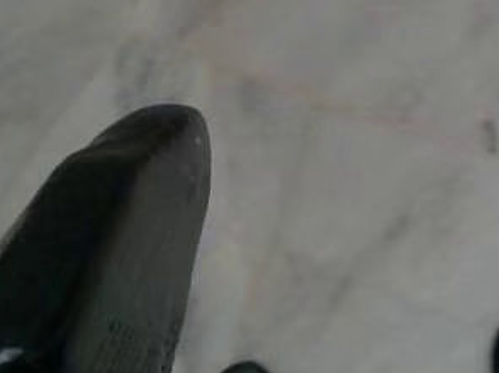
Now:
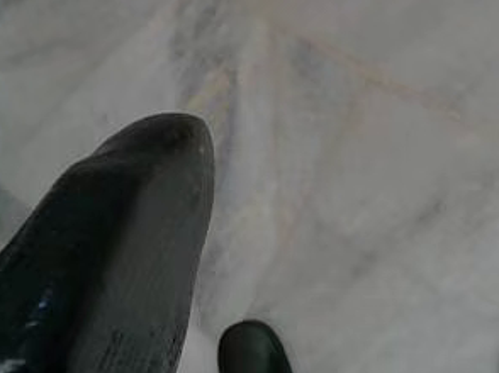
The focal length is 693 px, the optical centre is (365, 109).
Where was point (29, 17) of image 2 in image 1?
out of view
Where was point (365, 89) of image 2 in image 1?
[315, 115]
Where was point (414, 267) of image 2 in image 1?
[390, 284]
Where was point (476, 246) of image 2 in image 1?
[446, 253]
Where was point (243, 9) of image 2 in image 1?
[183, 55]
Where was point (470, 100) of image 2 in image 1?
[419, 110]
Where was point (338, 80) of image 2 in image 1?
[287, 111]
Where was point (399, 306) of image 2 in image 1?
[381, 325]
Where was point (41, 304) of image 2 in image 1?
on the gripper
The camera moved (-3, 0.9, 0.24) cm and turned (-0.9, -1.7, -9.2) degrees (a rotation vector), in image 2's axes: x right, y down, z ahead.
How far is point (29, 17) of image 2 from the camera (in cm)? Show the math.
Match in image 1: out of view, so can't triangulate
Depth by eye ≈ 84.4 cm
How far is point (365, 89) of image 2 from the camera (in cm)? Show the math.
Match in image 1: (315, 115)
Lens distortion: small
Corrected for the turn = (315, 115) rotated by (0.9, 1.7, 9.2) degrees = (336, 98)
Disparity in x = 336 − 365 = -29 px
Pixels from centre = 336 − 365 = -29 px
Depth = (focal length × move right − pixels from centre × move ahead) / disparity = (693 × (-3) − (-29) × 0.24) / (-29) = (-2079 − (-6.96)) / (-29) = -2072.04 / (-29) = 71.4 cm
